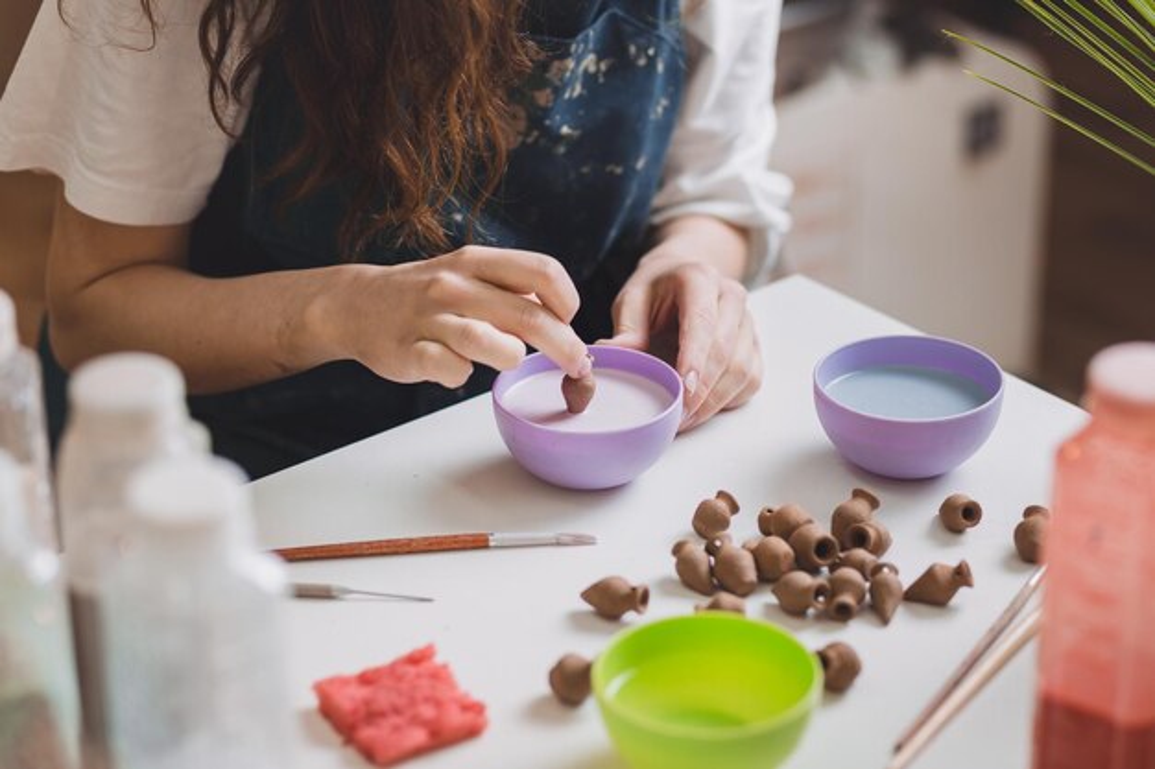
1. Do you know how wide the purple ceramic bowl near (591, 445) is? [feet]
Around 0.3 ft.
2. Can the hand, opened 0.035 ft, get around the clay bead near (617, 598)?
No.
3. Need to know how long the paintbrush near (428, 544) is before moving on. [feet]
Around 0.6 ft.
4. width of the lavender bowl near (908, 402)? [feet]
Around 0.4 ft.
